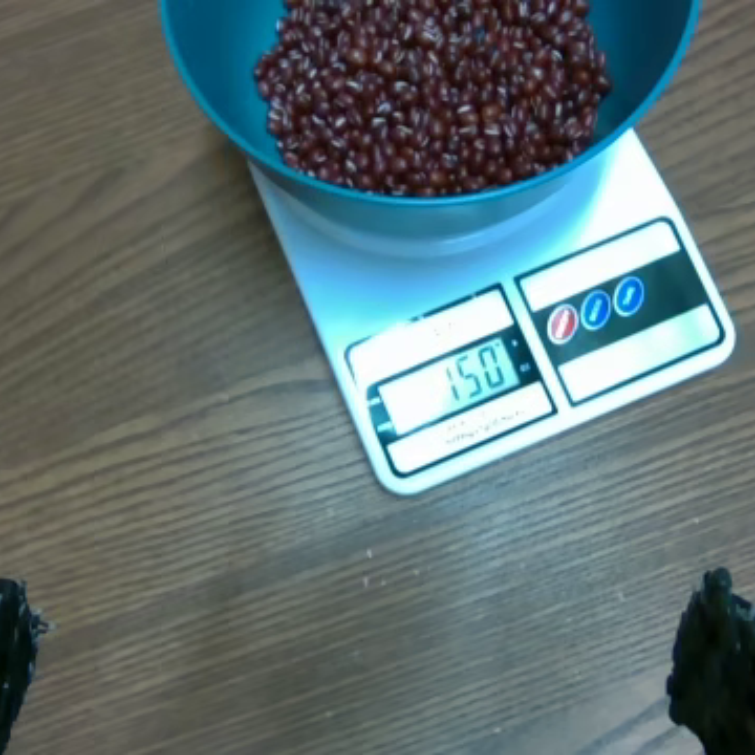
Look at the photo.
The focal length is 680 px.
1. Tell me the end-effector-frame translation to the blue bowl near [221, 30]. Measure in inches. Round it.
The fingertips will meet the blue bowl near [221, 30] after a gripper-frame move of 2 in to the left, 3 in up and 8 in forward.
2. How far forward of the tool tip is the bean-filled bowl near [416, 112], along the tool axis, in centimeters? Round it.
Something like 19 cm.
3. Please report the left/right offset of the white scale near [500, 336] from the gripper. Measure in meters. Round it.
That's 0.05 m to the right.
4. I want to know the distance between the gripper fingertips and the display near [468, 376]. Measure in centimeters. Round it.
The fingertips are 18 cm from the display near [468, 376].
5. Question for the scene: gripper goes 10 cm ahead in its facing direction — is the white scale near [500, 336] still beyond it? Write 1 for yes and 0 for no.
1
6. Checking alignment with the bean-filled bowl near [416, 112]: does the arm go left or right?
Right for the bean-filled bowl near [416, 112].
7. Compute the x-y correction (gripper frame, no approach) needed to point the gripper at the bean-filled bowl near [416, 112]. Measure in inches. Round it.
To center the bean-filled bowl near [416, 112] on the tool axis, the gripper moves 1 in to the right and 2 in up.
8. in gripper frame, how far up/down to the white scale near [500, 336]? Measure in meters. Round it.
The up/down move of the end effector in its own frame that lines it up with the white scale near [500, 336] is 0.03 m down.
